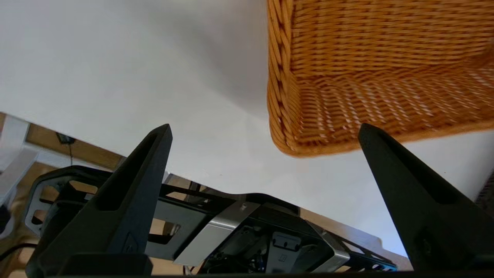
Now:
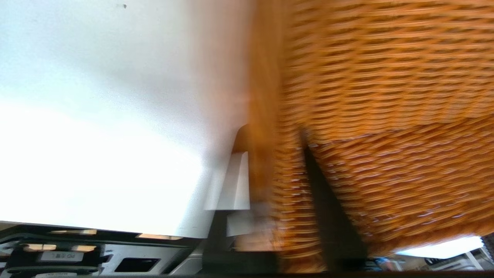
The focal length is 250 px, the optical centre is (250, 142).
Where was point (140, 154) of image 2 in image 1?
[196, 82]
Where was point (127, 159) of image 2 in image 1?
[186, 86]
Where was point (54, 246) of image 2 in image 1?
[97, 190]
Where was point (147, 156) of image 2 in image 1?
[201, 84]
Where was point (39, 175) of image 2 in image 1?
[120, 92]
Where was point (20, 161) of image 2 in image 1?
[112, 75]
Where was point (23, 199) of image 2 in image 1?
[100, 116]
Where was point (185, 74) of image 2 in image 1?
[241, 12]
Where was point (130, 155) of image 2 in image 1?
[189, 81]
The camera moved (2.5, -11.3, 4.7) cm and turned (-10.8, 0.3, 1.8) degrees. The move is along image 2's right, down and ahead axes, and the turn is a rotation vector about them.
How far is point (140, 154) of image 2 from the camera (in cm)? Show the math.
Match in image 1: (196, 82)
Lens distortion: small
Corrected for the turn = (196, 82) rotated by (10.8, -0.3, -1.8) degrees = (188, 31)
Parallax in y = 31 - 154 = -123 px
Pixels from centre = 31 - 142 = -111 px
Depth = (focal length · move down - pixels from centre · move ahead) / parallax = (250 · (-11.3) - (-111) · 4.7) / (-123) = (-2825 - (-521.7)) / (-123) = -2303.3 / (-123) = 18.7 cm
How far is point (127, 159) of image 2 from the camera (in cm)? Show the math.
Match in image 1: (186, 86)
Lens distortion: small
Corrected for the turn = (186, 86) rotated by (10.8, -0.3, -1.8) degrees = (178, 36)
Parallax in y = 36 - 159 = -123 px
Pixels from centre = 36 - 142 = -106 px
Depth = (focal length · move down - pixels from centre · move ahead) / parallax = (250 · (-11.3) - (-106) · 4.7) / (-123) = (-2825 - (-498.2)) / (-123) = -2326.8 / (-123) = 18.9 cm
